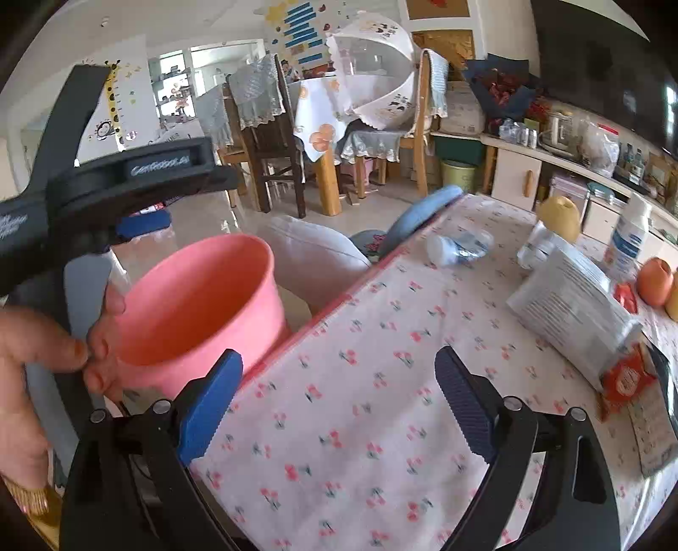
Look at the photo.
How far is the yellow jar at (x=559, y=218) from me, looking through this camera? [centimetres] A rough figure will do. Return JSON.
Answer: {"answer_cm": 27}
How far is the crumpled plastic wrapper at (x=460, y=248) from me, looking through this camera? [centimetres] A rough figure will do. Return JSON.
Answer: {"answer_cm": 27}
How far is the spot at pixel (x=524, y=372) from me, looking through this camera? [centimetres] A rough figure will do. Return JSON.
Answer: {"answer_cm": 17}
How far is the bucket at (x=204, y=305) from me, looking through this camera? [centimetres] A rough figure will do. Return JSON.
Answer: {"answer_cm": 35}
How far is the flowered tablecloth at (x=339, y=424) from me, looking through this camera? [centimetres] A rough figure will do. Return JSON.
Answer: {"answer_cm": 17}
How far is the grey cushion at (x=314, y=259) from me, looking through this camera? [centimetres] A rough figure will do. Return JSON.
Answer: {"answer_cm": 36}
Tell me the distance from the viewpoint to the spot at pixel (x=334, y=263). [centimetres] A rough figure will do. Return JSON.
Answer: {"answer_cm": 34}
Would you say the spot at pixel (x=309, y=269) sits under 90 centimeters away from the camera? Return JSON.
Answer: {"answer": true}
